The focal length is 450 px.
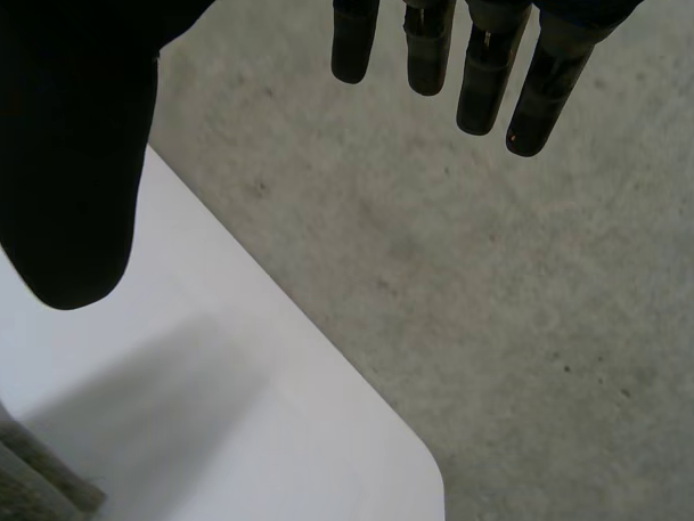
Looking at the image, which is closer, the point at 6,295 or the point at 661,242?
the point at 6,295

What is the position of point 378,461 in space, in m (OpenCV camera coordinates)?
(0.035, 0.221, 0.497)

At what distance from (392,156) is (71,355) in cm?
39.7

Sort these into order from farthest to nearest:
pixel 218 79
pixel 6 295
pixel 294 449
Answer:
pixel 218 79 > pixel 294 449 > pixel 6 295

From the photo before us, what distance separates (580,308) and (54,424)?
1.771ft

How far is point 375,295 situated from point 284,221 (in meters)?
0.154

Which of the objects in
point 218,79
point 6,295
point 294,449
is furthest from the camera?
point 218,79

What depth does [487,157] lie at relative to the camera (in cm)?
52.9

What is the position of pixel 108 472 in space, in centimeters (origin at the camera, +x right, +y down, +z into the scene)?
(-14.2, 12.6, 26.4)

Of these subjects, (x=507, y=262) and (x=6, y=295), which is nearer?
(x=6, y=295)

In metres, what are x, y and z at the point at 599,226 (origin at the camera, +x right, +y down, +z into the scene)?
(0.294, -0.040, 0.524)

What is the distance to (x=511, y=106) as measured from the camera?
0.511 m

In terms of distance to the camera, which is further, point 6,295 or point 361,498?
point 361,498

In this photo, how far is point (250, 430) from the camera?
374 mm

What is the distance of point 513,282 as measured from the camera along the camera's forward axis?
55.5 centimetres

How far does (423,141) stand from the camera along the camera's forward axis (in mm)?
538

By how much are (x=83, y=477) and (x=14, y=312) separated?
115mm

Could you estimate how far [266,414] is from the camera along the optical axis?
40.7 centimetres

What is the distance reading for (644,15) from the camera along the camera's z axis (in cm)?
47.2

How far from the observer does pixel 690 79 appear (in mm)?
477

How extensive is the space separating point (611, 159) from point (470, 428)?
37.8 cm

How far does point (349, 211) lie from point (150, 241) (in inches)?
9.39

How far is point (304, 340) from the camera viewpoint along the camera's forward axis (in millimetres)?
558
